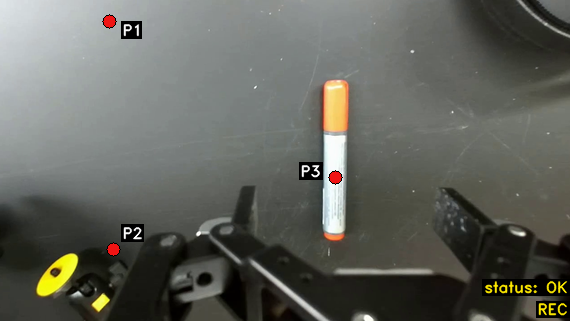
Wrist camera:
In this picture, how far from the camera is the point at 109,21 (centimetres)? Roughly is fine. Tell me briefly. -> Roughly 23 cm.
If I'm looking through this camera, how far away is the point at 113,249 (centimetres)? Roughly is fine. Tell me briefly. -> That's 29 cm.
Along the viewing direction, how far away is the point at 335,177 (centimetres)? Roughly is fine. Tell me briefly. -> I'd estimate 26 cm.
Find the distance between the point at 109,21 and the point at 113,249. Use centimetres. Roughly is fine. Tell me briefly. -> ~18 cm
